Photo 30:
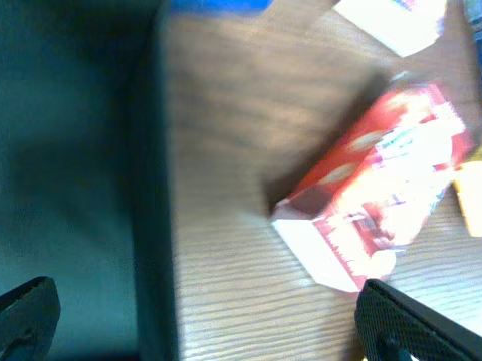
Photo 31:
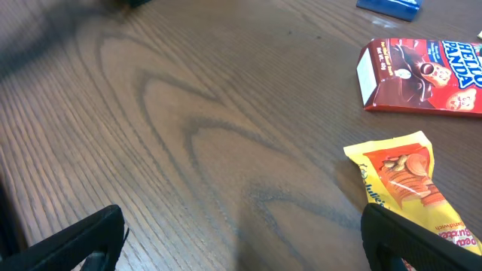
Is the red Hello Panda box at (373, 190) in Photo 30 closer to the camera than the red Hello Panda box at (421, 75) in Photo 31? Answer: yes
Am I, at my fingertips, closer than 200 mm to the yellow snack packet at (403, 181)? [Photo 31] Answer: yes
